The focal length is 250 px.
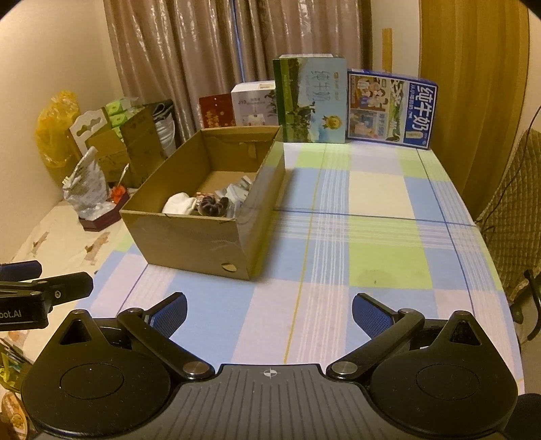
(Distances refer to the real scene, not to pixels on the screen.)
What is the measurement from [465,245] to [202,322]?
1.672 feet

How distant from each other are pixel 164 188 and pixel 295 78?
460 mm

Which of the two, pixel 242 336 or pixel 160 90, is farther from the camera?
pixel 160 90

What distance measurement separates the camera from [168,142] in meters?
1.565

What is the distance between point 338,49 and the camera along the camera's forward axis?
4.024 feet

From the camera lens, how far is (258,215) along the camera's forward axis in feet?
1.362

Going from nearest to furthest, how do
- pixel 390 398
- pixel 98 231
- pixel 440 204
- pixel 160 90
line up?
pixel 390 398 < pixel 440 204 < pixel 98 231 < pixel 160 90

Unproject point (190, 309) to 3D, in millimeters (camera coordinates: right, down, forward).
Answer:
(-124, 118, 371)

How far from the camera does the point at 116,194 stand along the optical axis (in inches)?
42.35

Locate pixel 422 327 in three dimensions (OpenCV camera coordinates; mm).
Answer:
(55, 34, 76)

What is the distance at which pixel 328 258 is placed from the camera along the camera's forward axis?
0.427m

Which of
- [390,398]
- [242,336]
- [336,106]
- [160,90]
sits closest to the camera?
[390,398]

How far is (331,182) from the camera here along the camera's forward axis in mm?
588

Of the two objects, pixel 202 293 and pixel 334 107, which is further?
pixel 334 107

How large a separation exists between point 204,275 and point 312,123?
1.792 feet

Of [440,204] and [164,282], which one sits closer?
[164,282]

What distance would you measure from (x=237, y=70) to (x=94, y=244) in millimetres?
1332

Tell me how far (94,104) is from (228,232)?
197.2cm

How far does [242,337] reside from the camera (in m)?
0.333

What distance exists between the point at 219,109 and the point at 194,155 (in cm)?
24.4

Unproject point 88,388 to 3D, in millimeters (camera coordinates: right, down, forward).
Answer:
(-43, 36, 39)

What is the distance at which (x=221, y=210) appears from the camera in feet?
1.498

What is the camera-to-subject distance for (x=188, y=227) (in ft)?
1.124
